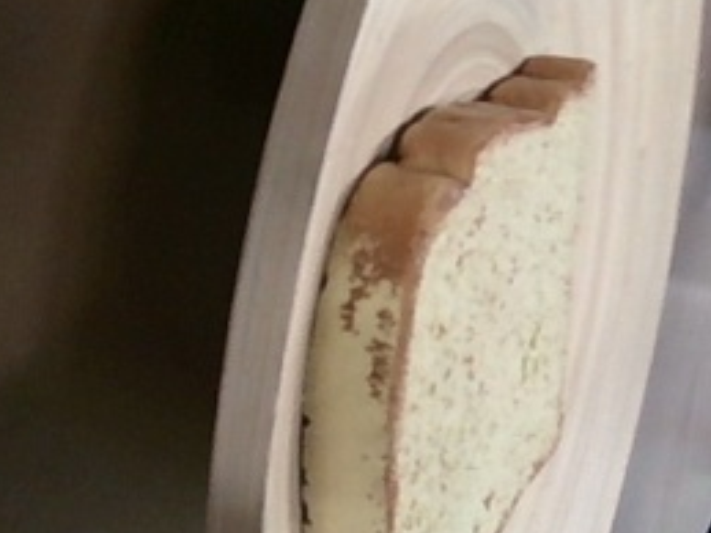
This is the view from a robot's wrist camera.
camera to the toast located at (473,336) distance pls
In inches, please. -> 8.6 in.
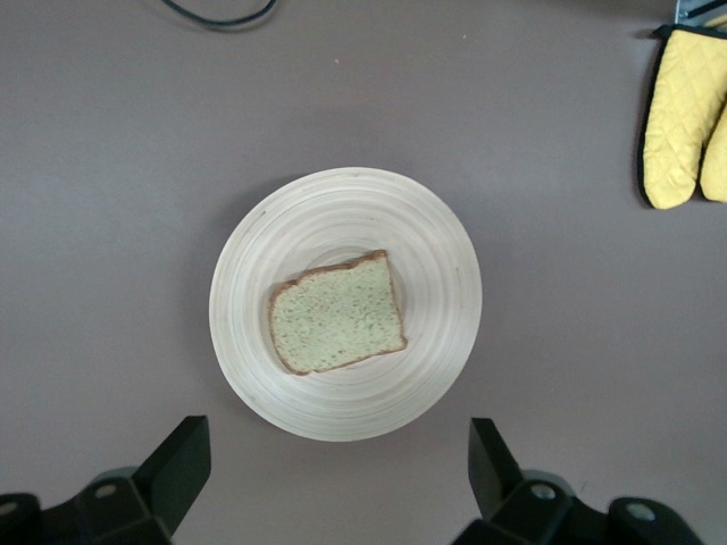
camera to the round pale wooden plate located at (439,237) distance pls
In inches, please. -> 19.9 in.
